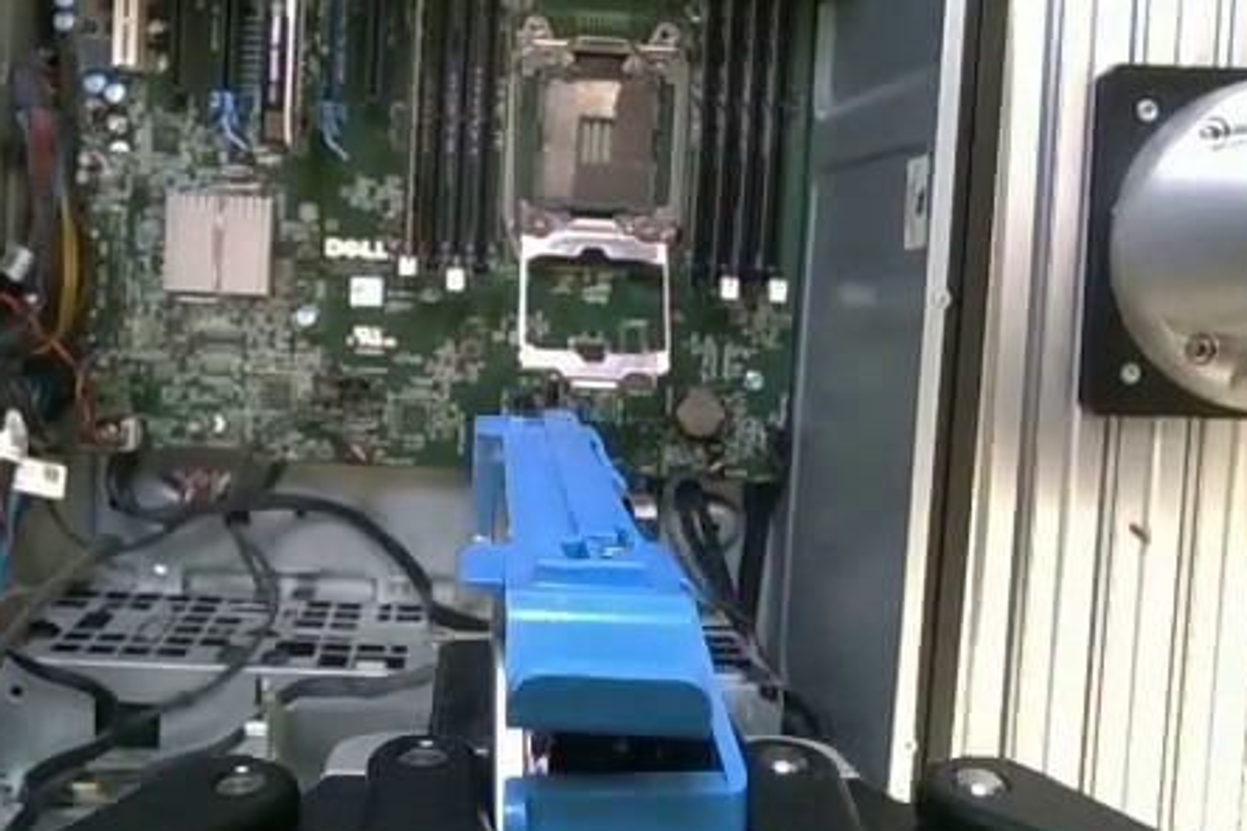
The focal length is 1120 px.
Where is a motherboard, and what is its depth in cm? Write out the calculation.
Location: (436, 71)
Endpoints: (77, 130), (804, 130)
Apparent size = 804 - 77 = 727 px
True size: about 31.4 cm
Distance from the camera = focal length * true size / apparent size = 1120 * 31.4 / 727 = 48.4 cm
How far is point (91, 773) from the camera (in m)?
0.391
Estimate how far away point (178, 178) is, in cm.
47.9
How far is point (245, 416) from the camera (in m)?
0.489
